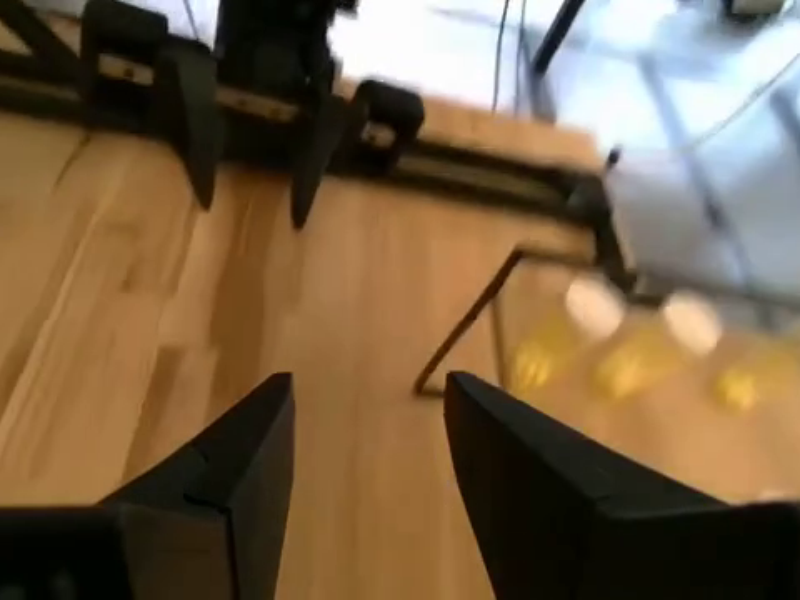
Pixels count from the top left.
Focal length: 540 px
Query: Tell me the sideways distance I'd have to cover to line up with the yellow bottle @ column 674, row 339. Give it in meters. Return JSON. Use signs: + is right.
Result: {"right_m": 0.147}
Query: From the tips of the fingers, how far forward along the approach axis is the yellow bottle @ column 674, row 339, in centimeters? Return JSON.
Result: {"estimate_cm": 12.7}
